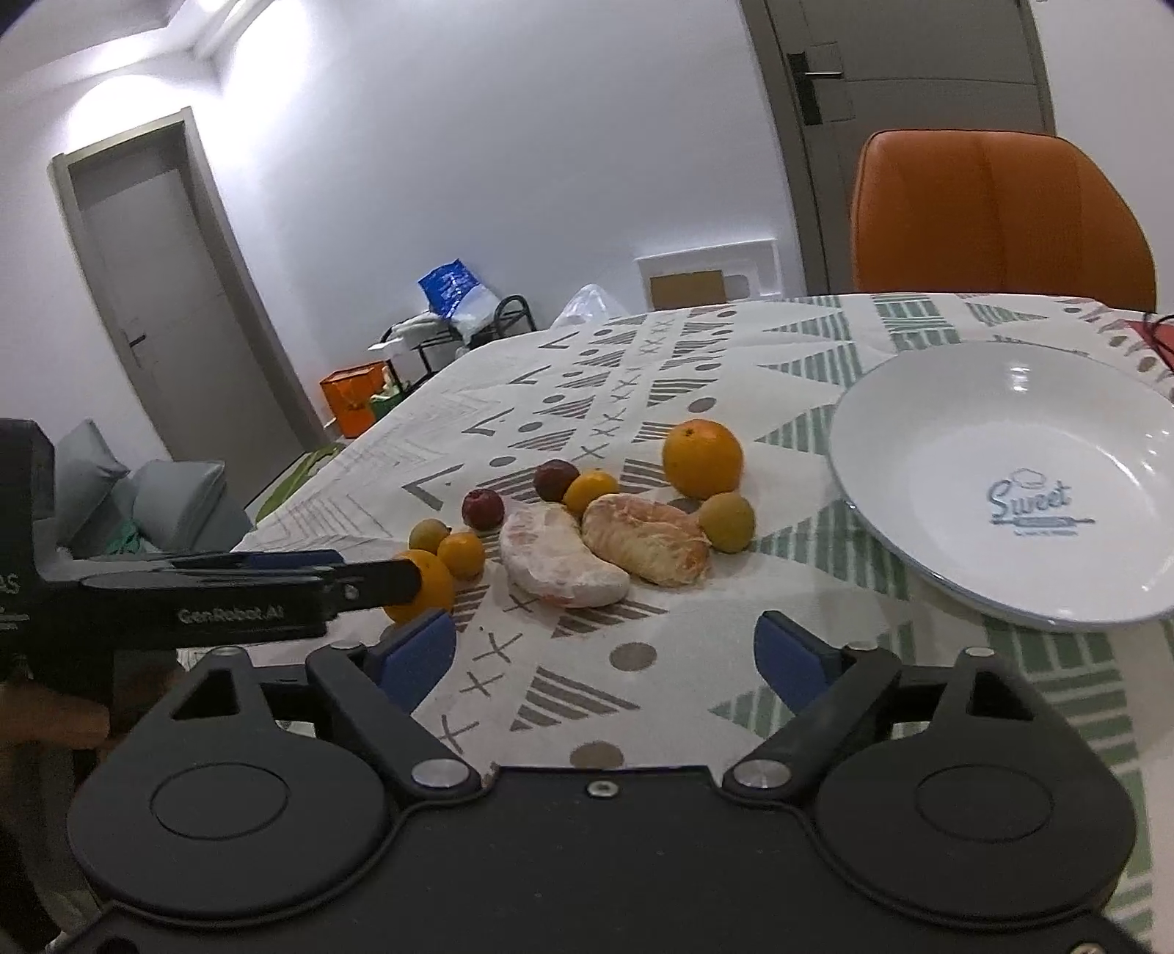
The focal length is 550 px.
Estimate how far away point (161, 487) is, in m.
1.363
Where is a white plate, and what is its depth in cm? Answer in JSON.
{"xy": [1017, 472], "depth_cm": 21.3}
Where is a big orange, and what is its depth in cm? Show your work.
Position in the image: (703, 455)
Edges: (662, 459), (742, 459)
Apparent span = 742 − 662 = 80 px
True span ≈ 4.0 cm
Distance from the camera = focal length × true span ÷ apparent span = 550 × 4.0 ÷ 80 = 27.5 cm
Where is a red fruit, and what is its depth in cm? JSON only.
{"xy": [483, 508], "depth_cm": 30.5}
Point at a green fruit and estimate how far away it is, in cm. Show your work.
Position in the image: (727, 514)
Edges: (715, 494), (742, 549)
Apparent span = √((742 − 715)² + (549 − 494)²) = 61 px
True span ≈ 2.7 cm
Distance from the camera = focal length × true span ÷ apparent span = 550 × 2.7 ÷ 61 = 24.3 cm
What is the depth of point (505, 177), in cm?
166.1
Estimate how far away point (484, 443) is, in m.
0.395
